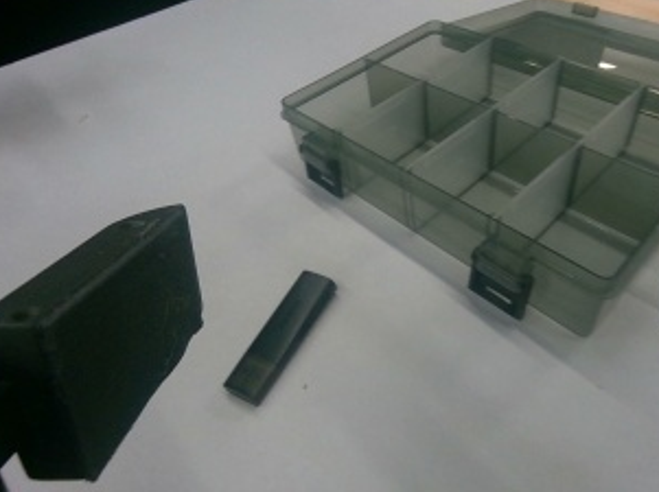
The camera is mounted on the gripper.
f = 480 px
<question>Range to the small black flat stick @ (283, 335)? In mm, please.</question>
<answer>around 195 millimetres</answer>
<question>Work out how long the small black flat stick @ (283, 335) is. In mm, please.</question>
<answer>around 59 millimetres</answer>
